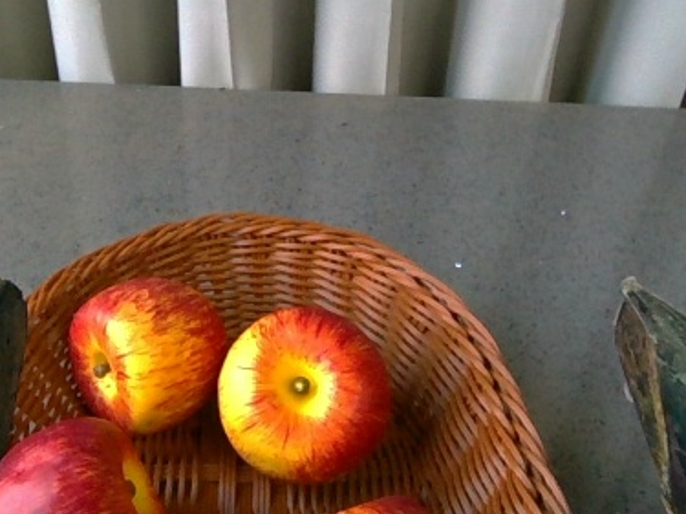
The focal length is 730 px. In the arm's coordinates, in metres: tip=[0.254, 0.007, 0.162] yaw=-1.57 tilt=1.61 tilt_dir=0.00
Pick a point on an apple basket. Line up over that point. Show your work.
Apple basket: pixel (461, 450)
Going straight down, the gripper lands: below the picture
Gap right in the picture ≈ 0.086 m
Gap up in the picture ≈ 0.131 m
Picture right, in the arm's axes = (cos(yaw), sin(yaw)) = (cos(-1.57), sin(-1.57)) = (0.001, -1.000)
Picture up, in the arm's axes = (-sin(yaw), cos(yaw)) = (1.000, 0.001)
Move = gap right × picture right + gap up × picture up = 0.086 × (0.001, -1.000) + 0.131 × (1.000, 0.001) = (0.131, -0.086) m
New position = tip + move = (0.254, 0.007) + (0.131, -0.086) = (0.385, -0.079) m
Distance to move = √(0.131² + (-0.086)²) = 0.157 m
Already lined up (within 0.02 m)? 0.157 ≥ 0.02, so no
